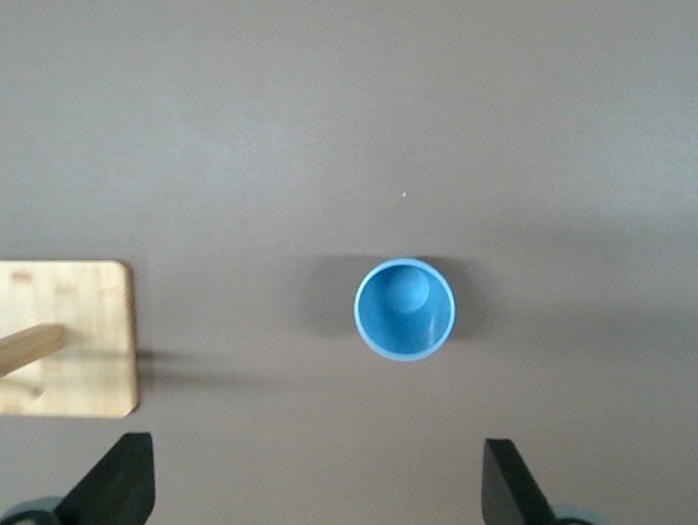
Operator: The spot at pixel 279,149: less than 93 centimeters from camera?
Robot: Yes
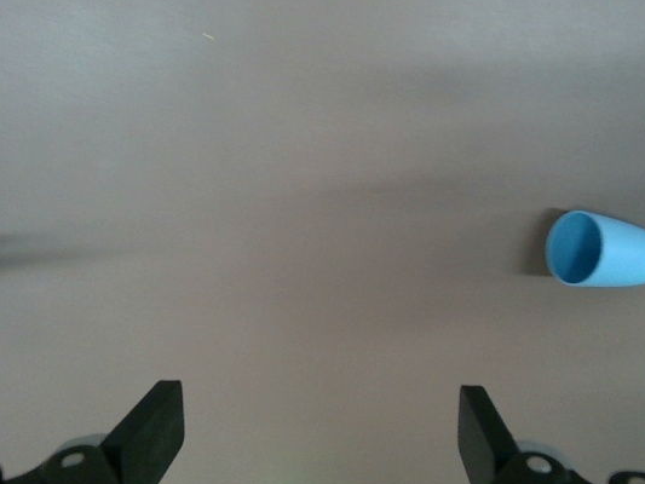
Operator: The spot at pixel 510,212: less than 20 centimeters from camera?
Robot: No
